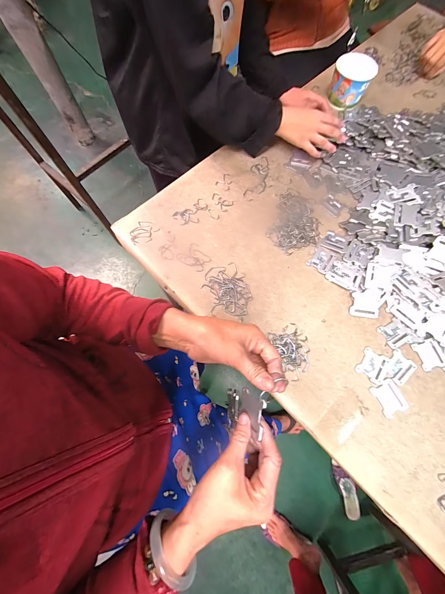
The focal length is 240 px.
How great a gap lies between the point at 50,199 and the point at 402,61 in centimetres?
167.5

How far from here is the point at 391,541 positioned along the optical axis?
881 mm

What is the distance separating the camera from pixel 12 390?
0.196 meters

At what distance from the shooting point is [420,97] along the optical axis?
0.642 metres

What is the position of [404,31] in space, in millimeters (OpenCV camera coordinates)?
(570, -834, 727)

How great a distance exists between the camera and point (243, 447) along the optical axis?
0.835ft

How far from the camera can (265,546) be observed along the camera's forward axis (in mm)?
947

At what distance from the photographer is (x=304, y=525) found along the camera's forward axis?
1.011 metres

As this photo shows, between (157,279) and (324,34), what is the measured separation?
98.5 centimetres

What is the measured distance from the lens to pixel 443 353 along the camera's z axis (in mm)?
426

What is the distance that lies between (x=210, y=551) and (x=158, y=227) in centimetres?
131.8

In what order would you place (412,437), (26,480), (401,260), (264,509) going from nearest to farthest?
(26,480), (264,509), (412,437), (401,260)

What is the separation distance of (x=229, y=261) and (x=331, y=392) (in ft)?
0.966

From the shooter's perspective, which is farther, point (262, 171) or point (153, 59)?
point (262, 171)

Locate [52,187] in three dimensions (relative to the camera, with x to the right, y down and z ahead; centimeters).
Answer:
(-102.5, -66.5, 141.3)

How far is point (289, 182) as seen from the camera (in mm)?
533

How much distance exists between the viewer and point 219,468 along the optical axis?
0.793 feet

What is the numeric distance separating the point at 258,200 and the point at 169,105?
0.832 ft

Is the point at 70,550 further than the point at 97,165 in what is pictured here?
No

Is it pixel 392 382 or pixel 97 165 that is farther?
pixel 97 165

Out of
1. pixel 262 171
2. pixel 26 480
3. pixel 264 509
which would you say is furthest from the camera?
pixel 262 171

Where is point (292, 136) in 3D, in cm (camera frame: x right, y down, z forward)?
(15.3, -35.0, 51.0)

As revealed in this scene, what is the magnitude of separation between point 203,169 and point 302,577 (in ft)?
3.849
